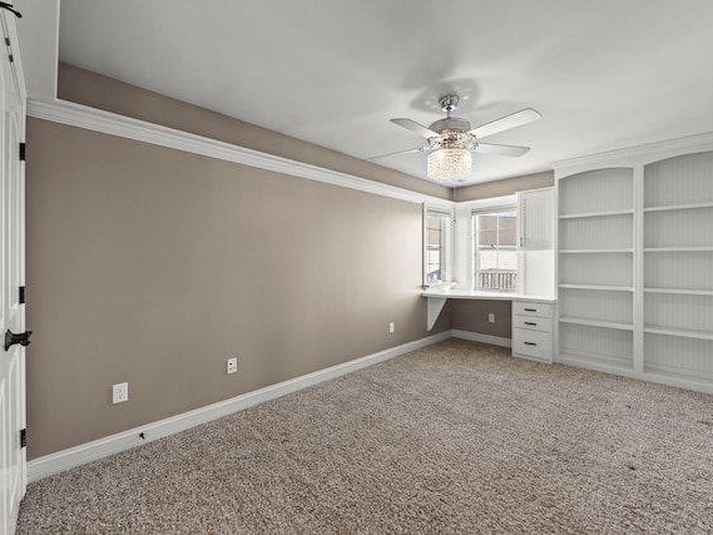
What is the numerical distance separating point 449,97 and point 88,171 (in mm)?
2425

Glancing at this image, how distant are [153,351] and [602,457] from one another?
3.10 m

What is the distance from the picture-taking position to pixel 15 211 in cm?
183

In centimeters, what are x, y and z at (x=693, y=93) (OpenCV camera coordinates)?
(237, -123, 254)

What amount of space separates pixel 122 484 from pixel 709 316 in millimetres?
5088

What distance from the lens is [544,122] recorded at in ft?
10.2

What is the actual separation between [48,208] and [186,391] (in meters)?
1.51

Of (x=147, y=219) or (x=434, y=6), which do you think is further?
(x=147, y=219)

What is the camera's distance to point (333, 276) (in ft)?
12.8

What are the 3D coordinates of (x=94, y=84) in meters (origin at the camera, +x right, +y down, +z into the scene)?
(-1.67, -1.17, 2.39)

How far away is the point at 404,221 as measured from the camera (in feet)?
15.8

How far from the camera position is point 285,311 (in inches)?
136

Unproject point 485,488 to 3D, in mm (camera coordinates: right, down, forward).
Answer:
(722, 1231, 2043)

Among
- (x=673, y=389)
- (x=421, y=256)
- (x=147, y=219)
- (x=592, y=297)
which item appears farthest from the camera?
(x=421, y=256)

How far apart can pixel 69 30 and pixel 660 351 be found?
556 centimetres

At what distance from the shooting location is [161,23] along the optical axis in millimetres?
1915

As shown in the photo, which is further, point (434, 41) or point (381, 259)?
point (381, 259)

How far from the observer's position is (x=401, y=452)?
242 centimetres

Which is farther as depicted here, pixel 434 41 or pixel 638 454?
pixel 638 454

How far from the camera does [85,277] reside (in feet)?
7.70

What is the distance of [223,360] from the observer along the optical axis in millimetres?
3026

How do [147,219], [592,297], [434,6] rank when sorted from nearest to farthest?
1. [434,6]
2. [147,219]
3. [592,297]

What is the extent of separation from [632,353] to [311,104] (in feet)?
14.0
